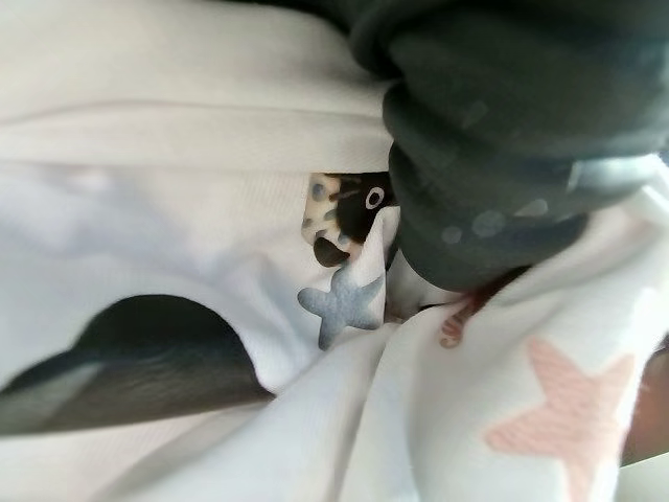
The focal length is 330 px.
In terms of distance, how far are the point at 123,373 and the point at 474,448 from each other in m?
0.091

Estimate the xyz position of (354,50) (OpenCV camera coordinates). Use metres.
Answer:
(0.001, -0.044, 0.065)

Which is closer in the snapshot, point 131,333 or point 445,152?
point 445,152

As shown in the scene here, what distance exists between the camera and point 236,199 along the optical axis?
3.15 inches

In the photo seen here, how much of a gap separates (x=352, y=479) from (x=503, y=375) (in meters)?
0.039

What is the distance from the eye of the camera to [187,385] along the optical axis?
9.3 cm

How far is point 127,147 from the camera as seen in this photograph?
8.3 centimetres

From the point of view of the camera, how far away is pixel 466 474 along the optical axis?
6.0cm

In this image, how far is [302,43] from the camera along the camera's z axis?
70 mm

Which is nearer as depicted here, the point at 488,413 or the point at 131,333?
the point at 488,413

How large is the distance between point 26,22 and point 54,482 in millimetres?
108

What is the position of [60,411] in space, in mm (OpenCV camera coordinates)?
(-76, 36, 87)

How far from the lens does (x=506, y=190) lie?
6.2 cm

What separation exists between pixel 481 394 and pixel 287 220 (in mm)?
58

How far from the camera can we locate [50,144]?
0.084 m

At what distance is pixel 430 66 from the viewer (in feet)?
0.186

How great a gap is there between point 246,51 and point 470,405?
8.8 centimetres

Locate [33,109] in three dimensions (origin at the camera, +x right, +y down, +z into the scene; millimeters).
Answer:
(-78, -41, 80)

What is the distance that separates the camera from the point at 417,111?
0.064 metres

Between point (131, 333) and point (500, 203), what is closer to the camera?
point (500, 203)

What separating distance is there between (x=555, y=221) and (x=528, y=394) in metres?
0.034
